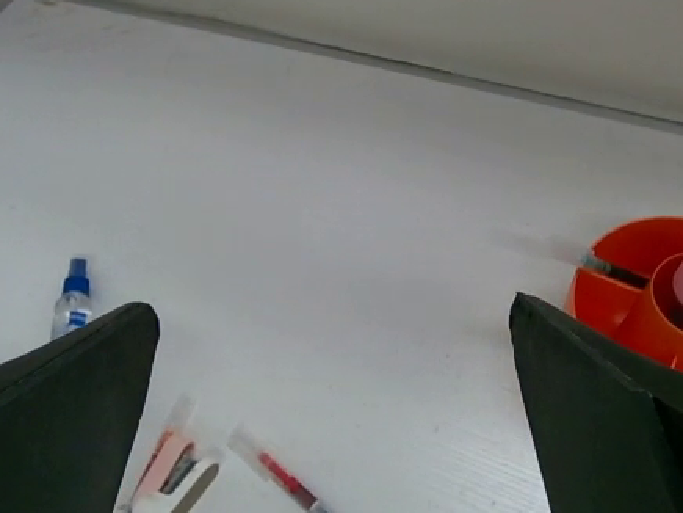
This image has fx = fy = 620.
[request] The surface at (157, 91) — depth? In centimeters, please.
[reply] 69.4 cm.
[request] What depth would a depth sensor at the camera report for the surface at (278, 269)? In centimeters, please.
[reply] 55.4 cm.
[request] Hey, which is nearer the camera, the surface at (361, 314) or the surface at (628, 317)?
[reply] The surface at (628, 317).
[request] I want to know how far the surface at (212, 127) is from the surface at (415, 438). In centimeters, please.
[reply] 38.3 cm.
[request] Need the camera-distance difference: the surface at (212, 127) minus the surface at (545, 504). In centimeters, please.
[reply] 22.5 cm.
[request] Find the depth of the surface at (415, 438). In centimeters, please.
[reply] 46.4 cm.
[request] Estimate how far the surface at (628, 317) lies from the surface at (157, 91) in the physical scene. In centimeters, please.
[reply] 54.0 cm.
